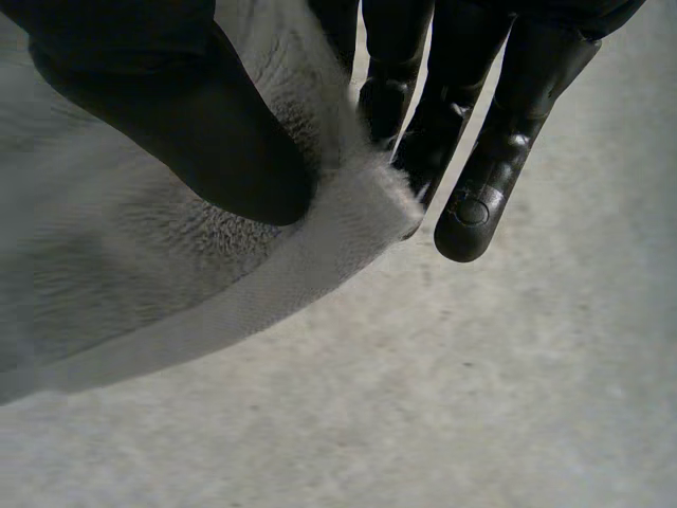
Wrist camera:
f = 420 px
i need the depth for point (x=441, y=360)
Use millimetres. I'd say 687 mm.
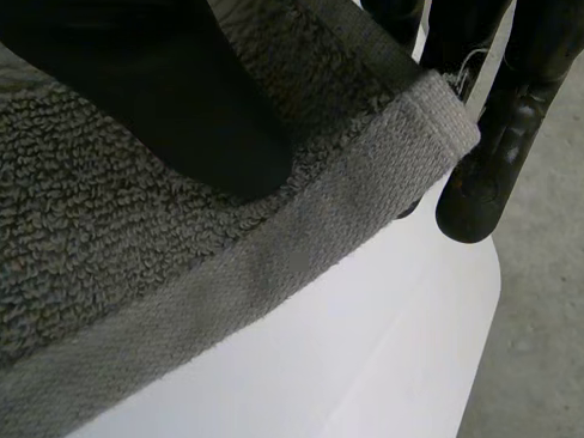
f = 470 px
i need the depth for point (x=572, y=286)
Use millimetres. I'd say 543 mm.
